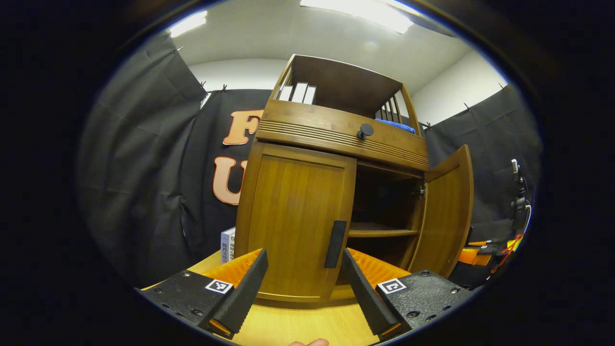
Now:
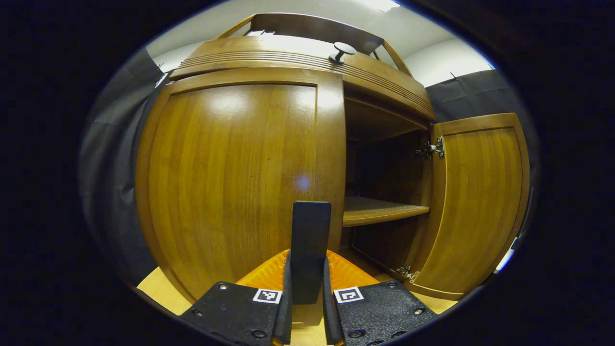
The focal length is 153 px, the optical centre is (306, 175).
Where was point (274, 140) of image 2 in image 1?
[330, 190]
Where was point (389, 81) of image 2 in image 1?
[394, 147]
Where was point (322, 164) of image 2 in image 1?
[349, 201]
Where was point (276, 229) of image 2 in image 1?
[326, 229]
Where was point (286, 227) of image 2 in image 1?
[331, 228]
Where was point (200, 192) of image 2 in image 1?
[294, 210]
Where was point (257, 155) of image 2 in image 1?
[322, 197]
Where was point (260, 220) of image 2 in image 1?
[320, 224]
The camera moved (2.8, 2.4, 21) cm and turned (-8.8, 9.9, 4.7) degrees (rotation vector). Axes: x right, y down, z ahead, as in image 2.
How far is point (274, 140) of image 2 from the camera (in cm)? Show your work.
Same point in image 1: (330, 190)
Lens distortion: too large to triangulate
Depth ≈ 15.2 cm
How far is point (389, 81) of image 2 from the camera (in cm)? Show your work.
Same point in image 1: (394, 147)
Lens distortion: too large to triangulate
Depth ≈ 19.0 cm
